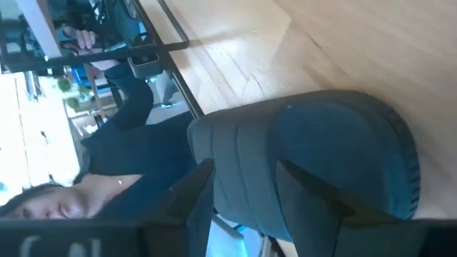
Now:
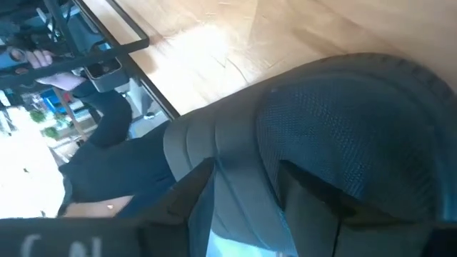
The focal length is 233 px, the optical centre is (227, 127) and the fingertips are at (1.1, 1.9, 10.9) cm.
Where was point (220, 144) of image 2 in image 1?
[240, 141]
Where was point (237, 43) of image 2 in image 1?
[261, 64]
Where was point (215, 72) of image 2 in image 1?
[239, 82]
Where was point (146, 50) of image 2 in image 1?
[184, 50]
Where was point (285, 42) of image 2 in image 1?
[297, 72]
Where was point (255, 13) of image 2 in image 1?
[279, 46]
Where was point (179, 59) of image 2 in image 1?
[211, 64]
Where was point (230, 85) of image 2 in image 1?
[251, 95]
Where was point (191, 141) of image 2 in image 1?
[217, 136]
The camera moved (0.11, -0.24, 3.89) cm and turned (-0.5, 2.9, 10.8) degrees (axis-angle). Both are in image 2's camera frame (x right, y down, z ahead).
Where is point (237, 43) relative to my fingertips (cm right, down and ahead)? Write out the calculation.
Match in image 1: (261, 64)
Lens distortion: small
Corrected for the turn = (261, 64) rotated by (0.5, -2.9, -10.8) degrees = (237, 58)
Disparity in y = 58 - 43 = 15 px
Pixels from centre = 58 - 127 = -69 px
Depth = (focal length * move down - pixels from centre * move ahead) / disparity = (233 * (-0.24) - (-69) * 3.89) / 15 = (-55.92 - (-268.41)) / 15 = 212.49 / 15 = 14.2 cm
Right of the camera = (x - centre x) * depth / focal length = (237 - 227) * 14.2 / 233 = 0.6 cm
Down from the camera = (y - centre y) * depth / focal length = (43 - 127) * 14.2 / 233 = -5.1 cm
Offset = (right, down, depth) - fingertips = (0.6, -5.1, 14.2) - (1.1, 1.9, 10.9) = (-0.5, -7.0, 3.3) cm
Between the fingers? no
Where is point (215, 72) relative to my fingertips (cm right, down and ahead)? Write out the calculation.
Match in image 1: (239, 82)
Lens distortion: small
Corrected for the turn = (239, 82) rotated by (0.5, -2.9, -10.8) degrees = (218, 80)
Disparity in y = 80 - 72 = 8 px, too small to triangulate
Estimated depth ≈ 17.9 cm
Right of the camera = (x - centre x) * depth / focal length = (215 - 227) * 17.9 / 233 = -0.9 cm
Down from the camera = (y - centre y) * depth / focal length = (72 - 127) * 17.9 / 233 = -4.2 cm
Offset = (right, down, depth) - fingertips = (-0.9, -4.2, 17.9) - (1.1, 1.9, 10.9) = (-2.0, -6.1, 7.0) cm
Between the fingers? no
